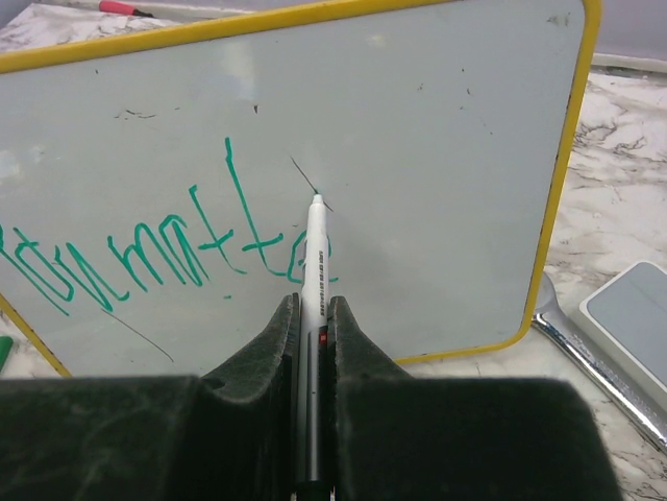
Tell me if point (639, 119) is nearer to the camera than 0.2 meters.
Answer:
No.
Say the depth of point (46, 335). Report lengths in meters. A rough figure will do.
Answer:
0.24 meters.
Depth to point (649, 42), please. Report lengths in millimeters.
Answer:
420 millimeters.
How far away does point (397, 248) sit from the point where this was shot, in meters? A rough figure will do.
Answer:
0.21 meters.
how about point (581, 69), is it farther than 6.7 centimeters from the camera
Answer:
Yes.
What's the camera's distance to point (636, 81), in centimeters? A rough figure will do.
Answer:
40 centimeters.
